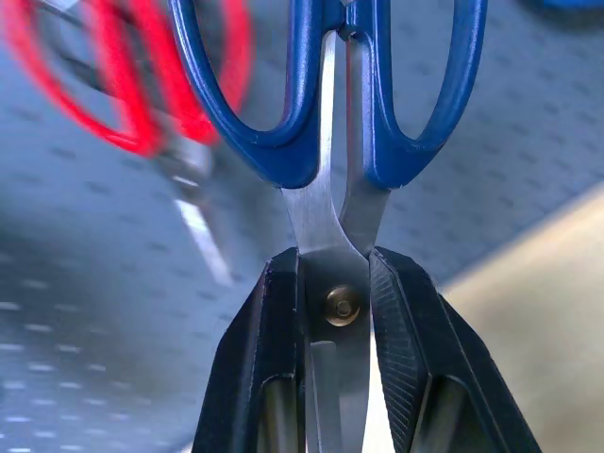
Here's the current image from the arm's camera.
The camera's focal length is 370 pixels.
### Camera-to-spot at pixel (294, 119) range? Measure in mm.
~80 mm

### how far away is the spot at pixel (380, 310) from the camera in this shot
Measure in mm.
~86 mm

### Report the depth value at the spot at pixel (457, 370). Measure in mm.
~60 mm

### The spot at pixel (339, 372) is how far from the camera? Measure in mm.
~99 mm

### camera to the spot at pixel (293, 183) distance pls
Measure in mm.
~84 mm

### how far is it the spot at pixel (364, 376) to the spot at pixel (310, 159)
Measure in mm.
~60 mm

